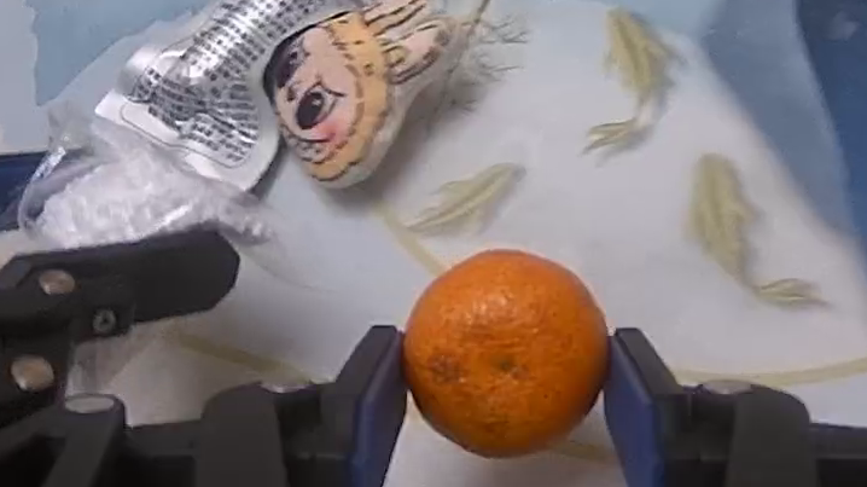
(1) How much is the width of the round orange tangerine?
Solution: 33 mm.
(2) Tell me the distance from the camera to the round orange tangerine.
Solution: 133 mm.
